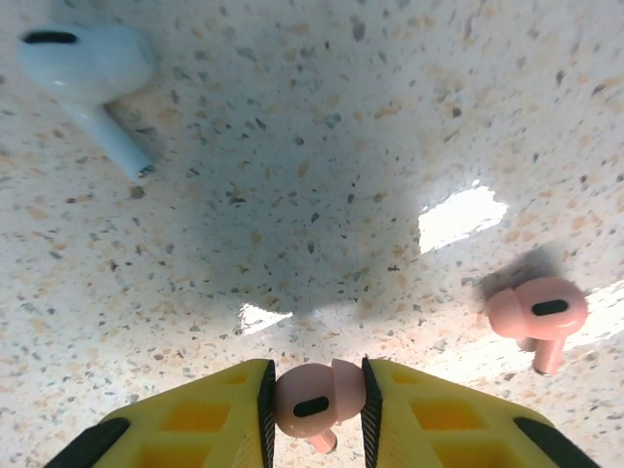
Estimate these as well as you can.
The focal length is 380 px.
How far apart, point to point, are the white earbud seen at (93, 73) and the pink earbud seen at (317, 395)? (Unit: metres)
roughly 0.080 metres
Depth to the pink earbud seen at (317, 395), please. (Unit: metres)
The pink earbud seen at (317, 395) sits about 0.085 metres away.
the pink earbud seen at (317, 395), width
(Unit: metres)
Somewhere near 0.020 metres.
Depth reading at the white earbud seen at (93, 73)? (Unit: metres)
Somewhere near 0.071 metres.
